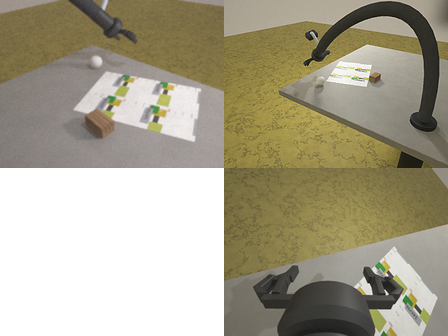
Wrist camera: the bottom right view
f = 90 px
<question>Is the spot at column 336, row 266 more in the foreground than the spot at column 268, row 226?</question>
<answer>yep</answer>
<question>Can you estimate how far the spot at column 268, row 226 is from the spot at column 345, row 226?</question>
<answer>93.7 centimeters or so.</answer>
<question>The spot at column 345, row 226 and the spot at column 384, row 243: which one is nearer to the camera?</question>
<answer>The spot at column 384, row 243 is nearer the lens.</answer>
